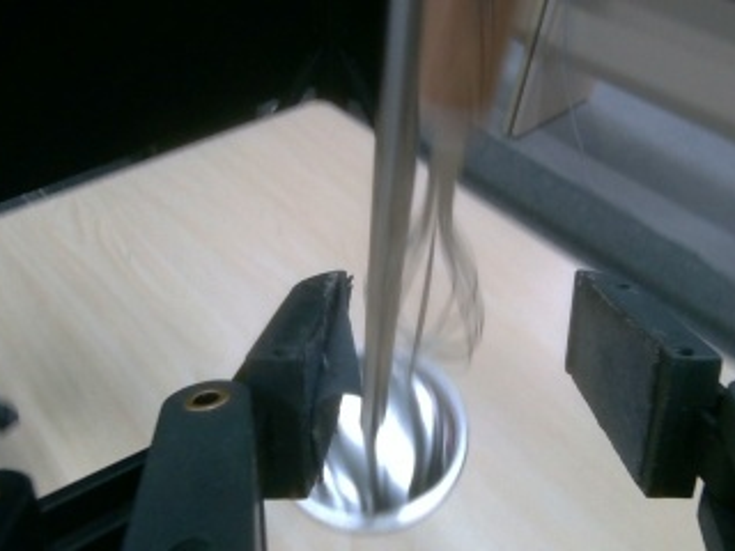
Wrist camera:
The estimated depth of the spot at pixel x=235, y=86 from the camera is one hundred forty-two centimetres.
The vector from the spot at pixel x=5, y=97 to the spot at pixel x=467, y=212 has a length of one hundred three centimetres.
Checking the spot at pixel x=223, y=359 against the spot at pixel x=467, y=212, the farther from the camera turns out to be the spot at pixel x=467, y=212.
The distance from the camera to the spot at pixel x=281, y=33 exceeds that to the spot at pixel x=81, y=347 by ninety-eight centimetres.
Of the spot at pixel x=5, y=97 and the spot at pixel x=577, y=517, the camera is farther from the spot at pixel x=5, y=97.
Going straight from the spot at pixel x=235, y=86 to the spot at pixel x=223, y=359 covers one hundred nineteen centimetres.
